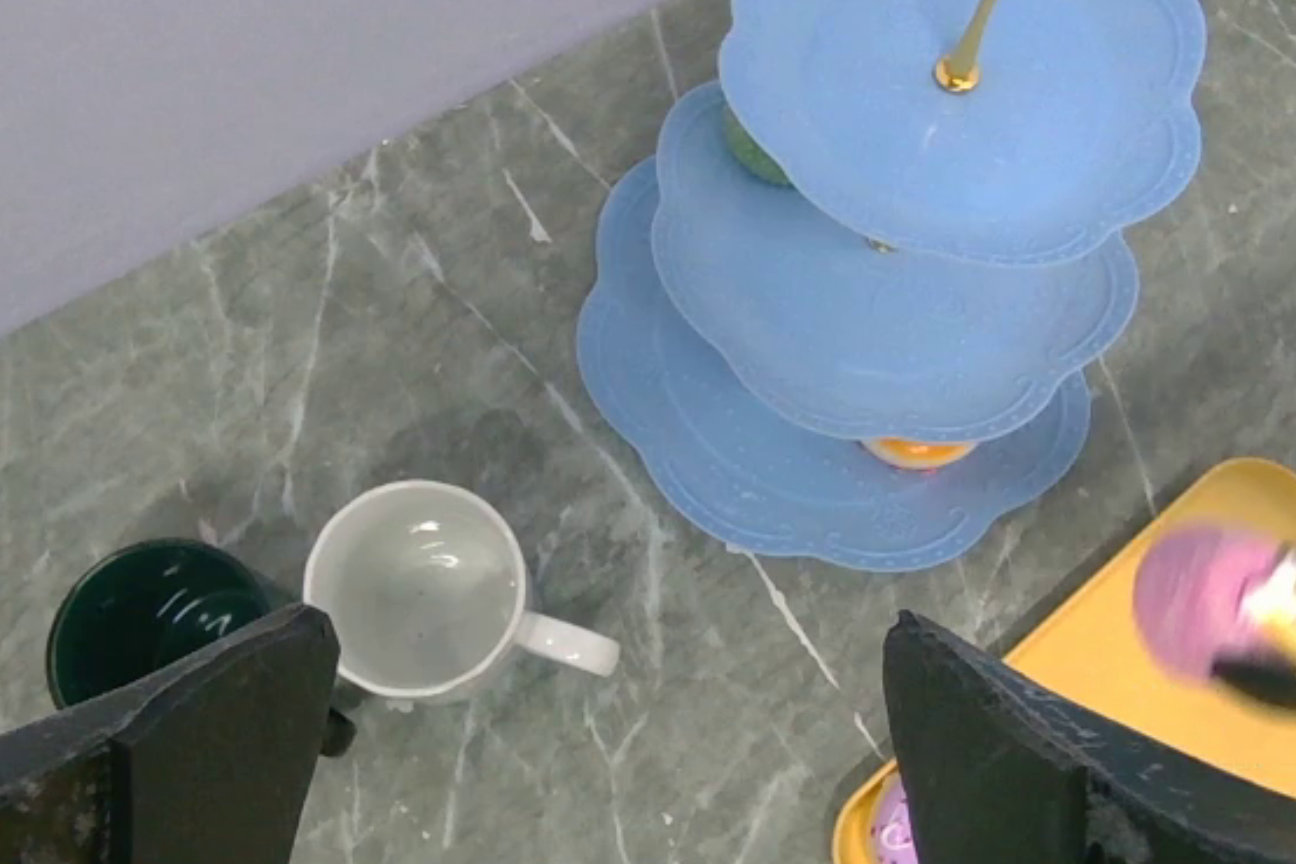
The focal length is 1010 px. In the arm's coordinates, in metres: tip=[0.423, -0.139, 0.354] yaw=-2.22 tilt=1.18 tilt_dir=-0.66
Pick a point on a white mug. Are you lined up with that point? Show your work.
White mug: pixel (416, 573)
Going straight down, the gripper lands at: (616, 757)
Offset right in the image ≈ -0.090 m
Offset up in the image ≈ 0.076 m
Image right, in the arm's axes = (cos(yaw), sin(yaw)) = (cos(-2.22), sin(-2.22)) = (-0.605, -0.797)
Image up, in the arm's axes = (-sin(yaw), cos(yaw)) = (0.797, -0.605)
Move = offset right * image right + offset up * image up = -0.090 * (-0.605, -0.797) + 0.076 * (0.797, -0.605) = (0.115, 0.026) m
Goal = tip + move = (0.423, -0.139) + (0.115, 0.026) = (0.538, -0.113) m
Distance to move = sqrt(0.115^2 + 0.026^2) = 0.118 m
Lined up (within 0.02 m)? 0.118 >= 0.02, so no
